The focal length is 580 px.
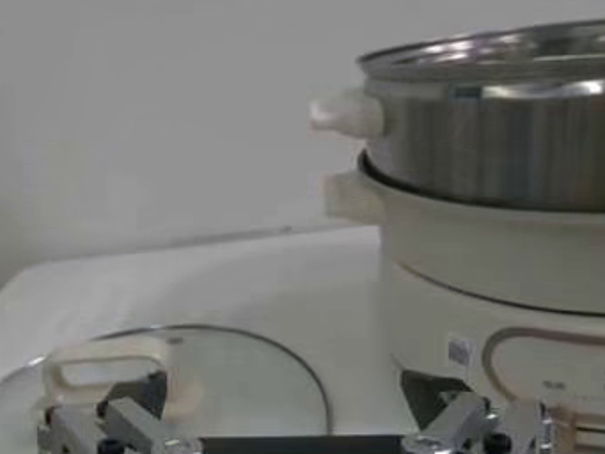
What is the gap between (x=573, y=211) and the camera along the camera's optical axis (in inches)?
11.36

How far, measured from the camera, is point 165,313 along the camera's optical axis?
1.842 feet

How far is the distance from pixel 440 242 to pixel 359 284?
0.808 feet

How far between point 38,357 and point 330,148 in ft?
1.32

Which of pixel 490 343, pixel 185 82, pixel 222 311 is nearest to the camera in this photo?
pixel 490 343

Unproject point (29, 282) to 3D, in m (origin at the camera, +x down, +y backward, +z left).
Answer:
(0.066, -0.663, 0.324)

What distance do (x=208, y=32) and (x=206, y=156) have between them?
0.14 metres

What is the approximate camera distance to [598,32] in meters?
0.49

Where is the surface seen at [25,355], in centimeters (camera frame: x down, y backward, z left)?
(11.6, -50.5, 25.1)

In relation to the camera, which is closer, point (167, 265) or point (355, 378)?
point (355, 378)

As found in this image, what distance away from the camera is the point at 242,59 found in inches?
26.42

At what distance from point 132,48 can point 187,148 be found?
0.13 m

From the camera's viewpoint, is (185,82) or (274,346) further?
(185,82)

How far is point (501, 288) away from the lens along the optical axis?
0.33 metres

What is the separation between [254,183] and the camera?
0.72m

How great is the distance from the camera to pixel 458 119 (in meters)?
0.31

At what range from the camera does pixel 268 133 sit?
2.297 feet

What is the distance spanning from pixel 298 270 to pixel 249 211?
13.6cm

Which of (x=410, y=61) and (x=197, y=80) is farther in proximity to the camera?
(x=197, y=80)

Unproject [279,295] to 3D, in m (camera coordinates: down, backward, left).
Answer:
(0.068, -0.575, 0.024)

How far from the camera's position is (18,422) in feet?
1.34

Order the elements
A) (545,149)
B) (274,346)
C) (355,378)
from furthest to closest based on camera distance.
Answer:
(274,346) > (355,378) > (545,149)
